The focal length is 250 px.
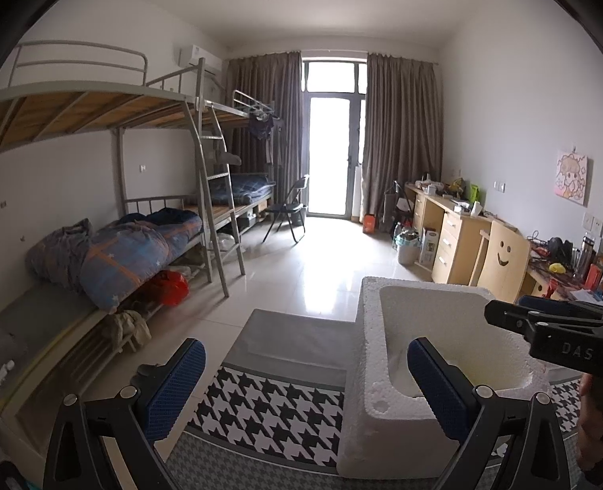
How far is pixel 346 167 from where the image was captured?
141.07 inches

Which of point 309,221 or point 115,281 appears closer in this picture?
point 115,281

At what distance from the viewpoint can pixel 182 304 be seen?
164.0 cm

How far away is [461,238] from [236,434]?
1.801 meters

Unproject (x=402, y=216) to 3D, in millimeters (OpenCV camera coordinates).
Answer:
(1268, -384, 2914)

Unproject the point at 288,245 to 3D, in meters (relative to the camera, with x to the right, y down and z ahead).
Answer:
(-0.148, 0.007, 2.780)

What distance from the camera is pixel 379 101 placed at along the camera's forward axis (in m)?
2.991

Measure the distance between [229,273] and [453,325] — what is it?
206.0 cm

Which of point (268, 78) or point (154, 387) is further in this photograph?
point (268, 78)

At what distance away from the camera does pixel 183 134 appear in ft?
8.886

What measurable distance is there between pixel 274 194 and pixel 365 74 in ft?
7.845

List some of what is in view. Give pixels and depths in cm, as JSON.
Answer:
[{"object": "painted smile", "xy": [505, 257], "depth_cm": 88.4}, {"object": "rolled blue quilt", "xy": [125, 253], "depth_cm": 90.8}, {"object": "glazed balcony door", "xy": [330, 158], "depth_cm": 358.1}]

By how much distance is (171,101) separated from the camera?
4.125 ft

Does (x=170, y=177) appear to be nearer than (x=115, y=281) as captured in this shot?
No

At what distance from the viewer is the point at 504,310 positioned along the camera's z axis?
0.418 feet

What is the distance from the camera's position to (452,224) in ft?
5.400

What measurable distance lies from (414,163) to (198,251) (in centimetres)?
308.2

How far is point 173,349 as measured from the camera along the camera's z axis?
4.014 feet
